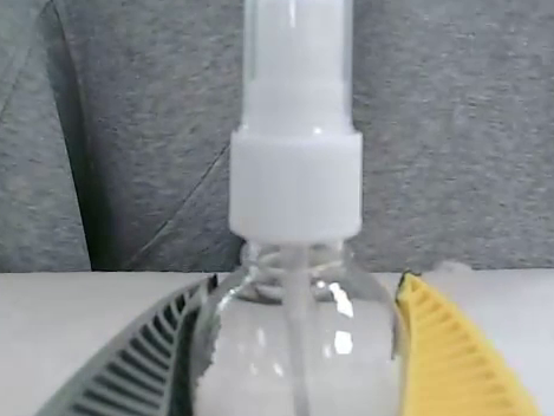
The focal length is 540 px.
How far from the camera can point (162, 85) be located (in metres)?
0.24

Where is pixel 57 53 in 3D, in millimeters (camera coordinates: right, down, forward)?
(-98, -68, 234)

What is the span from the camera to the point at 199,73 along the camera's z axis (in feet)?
0.80

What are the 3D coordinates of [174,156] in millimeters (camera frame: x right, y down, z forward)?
(-50, -25, 258)

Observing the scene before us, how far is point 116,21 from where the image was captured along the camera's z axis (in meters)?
0.23

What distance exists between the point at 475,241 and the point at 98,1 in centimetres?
23.5

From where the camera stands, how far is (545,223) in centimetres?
31.7

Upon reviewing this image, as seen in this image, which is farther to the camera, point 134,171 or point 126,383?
point 134,171

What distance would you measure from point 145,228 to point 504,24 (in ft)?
0.67

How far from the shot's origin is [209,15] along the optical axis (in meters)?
0.23

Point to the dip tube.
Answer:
[301,392]

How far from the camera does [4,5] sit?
0.22 meters

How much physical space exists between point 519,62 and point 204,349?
0.23 metres

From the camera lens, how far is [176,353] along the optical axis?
0.310ft

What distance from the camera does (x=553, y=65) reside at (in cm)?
26.7

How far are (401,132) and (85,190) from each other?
0.16 metres

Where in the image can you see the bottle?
[294,355]

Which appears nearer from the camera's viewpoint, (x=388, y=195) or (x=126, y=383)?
(x=126, y=383)
